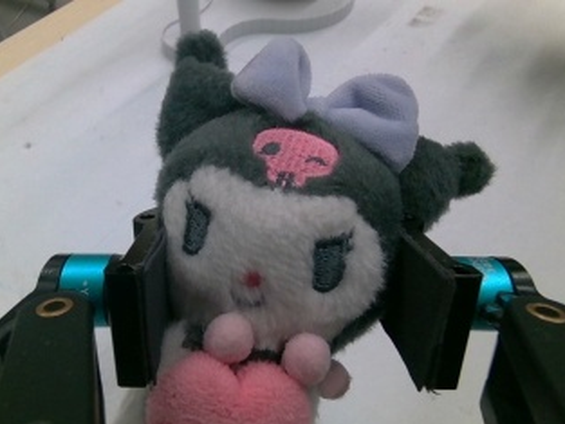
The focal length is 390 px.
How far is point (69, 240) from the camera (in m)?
0.266
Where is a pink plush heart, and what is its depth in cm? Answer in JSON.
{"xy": [206, 399], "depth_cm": 6.9}
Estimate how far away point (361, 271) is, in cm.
7.8
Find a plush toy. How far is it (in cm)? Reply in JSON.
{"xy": [300, 174], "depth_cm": 7.8}
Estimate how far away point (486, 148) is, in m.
0.317
